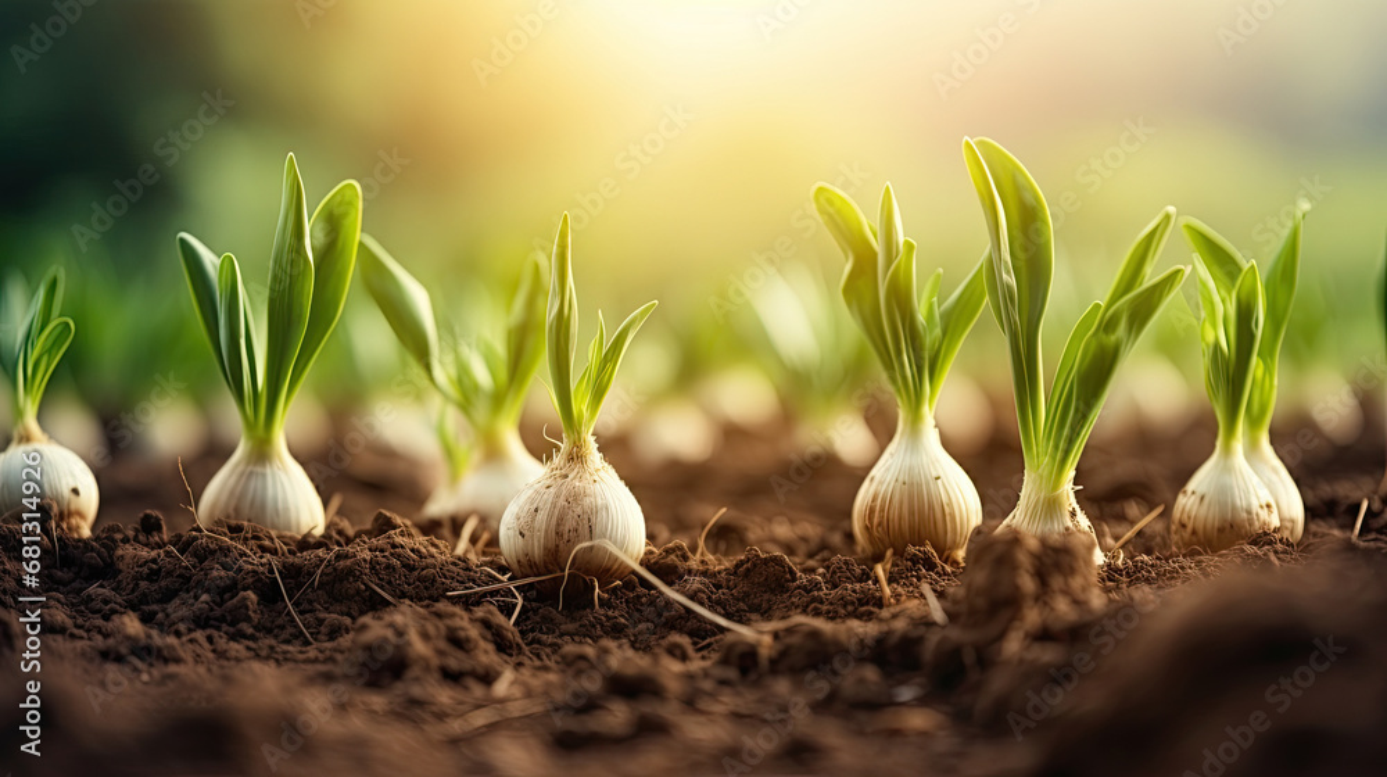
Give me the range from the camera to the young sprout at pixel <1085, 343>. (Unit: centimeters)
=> 39.7 cm
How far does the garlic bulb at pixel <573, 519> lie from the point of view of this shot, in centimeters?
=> 39.7 cm
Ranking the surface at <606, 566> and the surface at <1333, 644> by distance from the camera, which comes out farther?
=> the surface at <606, 566>
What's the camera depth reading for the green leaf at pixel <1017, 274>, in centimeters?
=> 40.1 cm
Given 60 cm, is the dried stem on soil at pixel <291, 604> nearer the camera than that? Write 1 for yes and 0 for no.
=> 1
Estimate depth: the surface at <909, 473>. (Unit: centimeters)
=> 42.1 cm
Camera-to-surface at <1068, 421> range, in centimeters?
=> 39.9 cm
